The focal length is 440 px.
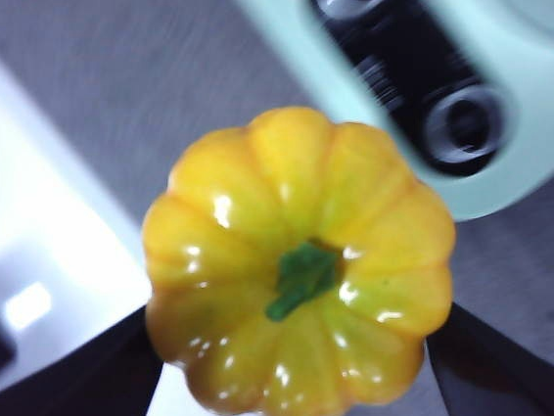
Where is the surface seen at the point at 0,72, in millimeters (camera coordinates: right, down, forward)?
(-188, -92, 308)

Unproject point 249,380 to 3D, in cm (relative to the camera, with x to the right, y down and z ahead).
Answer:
(-0.6, 3.5, 9.1)

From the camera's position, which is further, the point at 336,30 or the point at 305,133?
the point at 336,30

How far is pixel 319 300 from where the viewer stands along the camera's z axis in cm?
9.5

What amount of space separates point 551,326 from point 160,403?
0.272 meters

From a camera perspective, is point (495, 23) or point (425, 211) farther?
point (495, 23)

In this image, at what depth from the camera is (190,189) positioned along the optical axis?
94 millimetres

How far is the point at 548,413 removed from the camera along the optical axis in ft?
0.219

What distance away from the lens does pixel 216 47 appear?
0.288 m

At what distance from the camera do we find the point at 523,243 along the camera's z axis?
0.919ft

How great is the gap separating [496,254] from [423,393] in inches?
4.17

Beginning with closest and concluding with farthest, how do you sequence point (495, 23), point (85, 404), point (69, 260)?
point (85, 404)
point (495, 23)
point (69, 260)

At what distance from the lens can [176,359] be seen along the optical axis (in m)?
0.094

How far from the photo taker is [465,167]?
0.729 feet

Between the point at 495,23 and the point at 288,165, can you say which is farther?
the point at 495,23

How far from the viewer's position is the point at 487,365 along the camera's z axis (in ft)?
0.274

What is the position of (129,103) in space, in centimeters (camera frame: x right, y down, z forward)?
(-9.8, -7.0, 30.0)

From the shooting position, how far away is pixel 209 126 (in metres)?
0.295

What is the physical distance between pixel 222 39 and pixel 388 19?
115 millimetres

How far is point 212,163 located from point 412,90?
0.161 metres

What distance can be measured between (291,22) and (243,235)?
167 millimetres

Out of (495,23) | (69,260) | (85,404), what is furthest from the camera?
(69,260)

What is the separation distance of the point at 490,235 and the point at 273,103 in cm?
16.5
